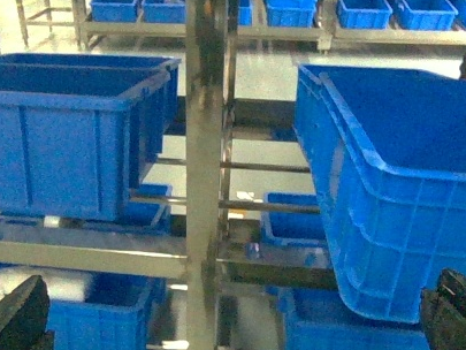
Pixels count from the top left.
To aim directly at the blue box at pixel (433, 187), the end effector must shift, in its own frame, down.
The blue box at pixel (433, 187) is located 33.9 cm from the end effector's fingertips.
